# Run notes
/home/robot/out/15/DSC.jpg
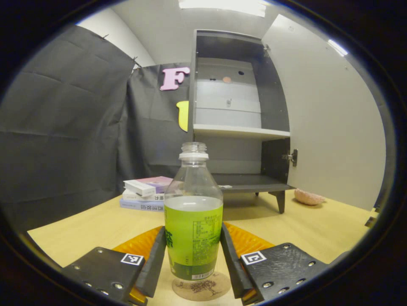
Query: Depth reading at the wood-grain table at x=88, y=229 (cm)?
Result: around 22.0 centimetres
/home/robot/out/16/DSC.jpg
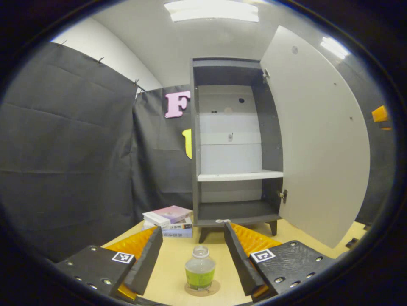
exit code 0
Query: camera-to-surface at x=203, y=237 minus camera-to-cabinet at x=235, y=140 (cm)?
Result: around -28.7 centimetres
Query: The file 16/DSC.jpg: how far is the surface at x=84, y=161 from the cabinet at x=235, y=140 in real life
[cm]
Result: around 101.9 centimetres
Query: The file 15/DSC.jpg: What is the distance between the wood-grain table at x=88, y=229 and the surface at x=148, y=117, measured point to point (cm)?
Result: around 103.5 centimetres
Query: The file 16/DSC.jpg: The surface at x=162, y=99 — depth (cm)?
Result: around 135.9 centimetres
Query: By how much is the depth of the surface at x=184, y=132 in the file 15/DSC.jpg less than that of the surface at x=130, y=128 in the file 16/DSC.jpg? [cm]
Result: 17.1 centimetres
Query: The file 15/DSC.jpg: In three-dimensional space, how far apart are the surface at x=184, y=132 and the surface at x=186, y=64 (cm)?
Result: around 95.8 centimetres
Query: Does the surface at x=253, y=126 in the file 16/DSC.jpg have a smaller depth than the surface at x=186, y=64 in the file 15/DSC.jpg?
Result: yes
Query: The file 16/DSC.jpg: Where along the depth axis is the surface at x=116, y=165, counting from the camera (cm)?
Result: around 97.1 centimetres
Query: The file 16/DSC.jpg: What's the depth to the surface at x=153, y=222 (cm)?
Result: around 57.2 centimetres
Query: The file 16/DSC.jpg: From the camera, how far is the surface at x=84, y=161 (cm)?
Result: around 65.8 centimetres
